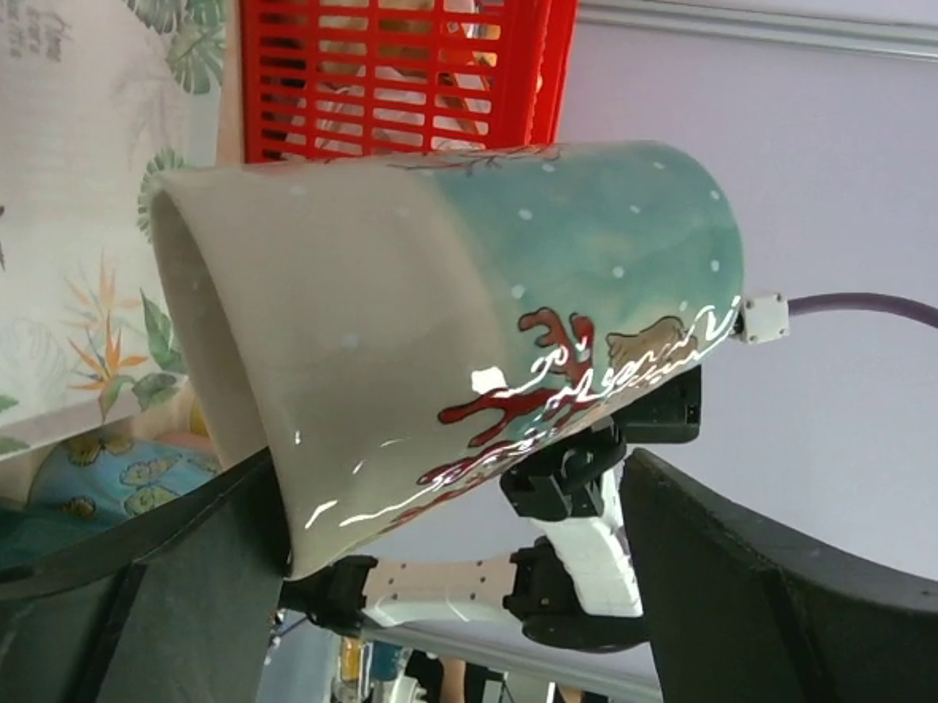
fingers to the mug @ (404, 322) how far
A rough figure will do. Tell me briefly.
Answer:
roughly 2 inches
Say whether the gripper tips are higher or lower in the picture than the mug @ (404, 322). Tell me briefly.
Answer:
The gripper tips are lower in the picture.
